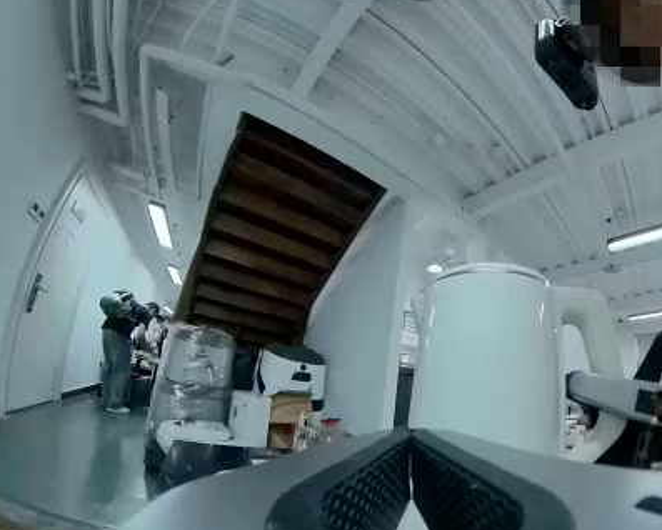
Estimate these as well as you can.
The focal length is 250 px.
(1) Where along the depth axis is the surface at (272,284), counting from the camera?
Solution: about 114.0 in
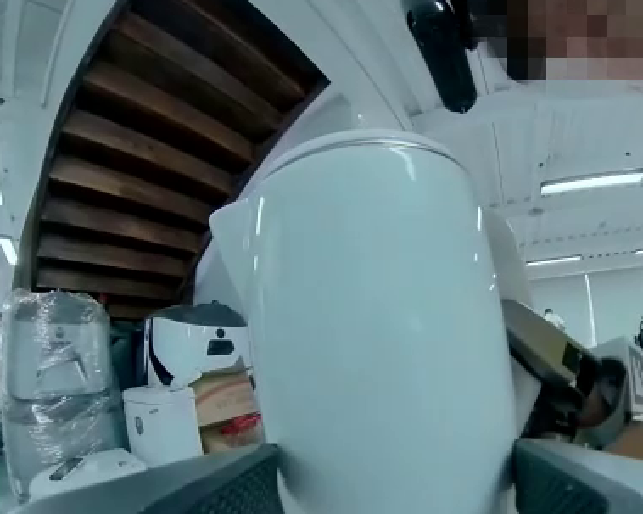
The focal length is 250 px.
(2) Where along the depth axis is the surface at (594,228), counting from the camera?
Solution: about 120.5 in
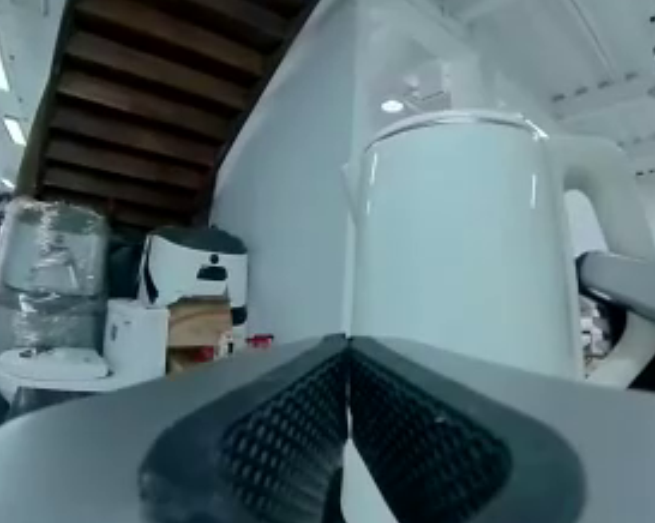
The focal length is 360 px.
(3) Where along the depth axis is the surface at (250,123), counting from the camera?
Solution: about 104.4 in
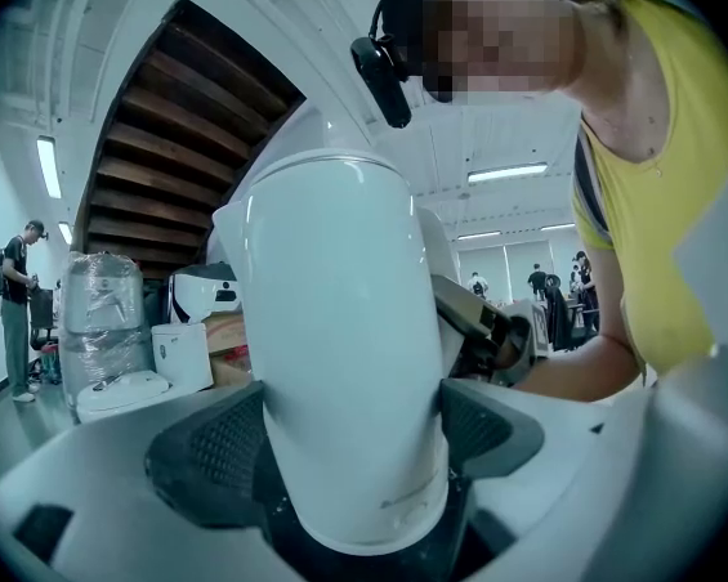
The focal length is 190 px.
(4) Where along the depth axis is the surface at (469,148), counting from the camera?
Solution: about 84.2 in
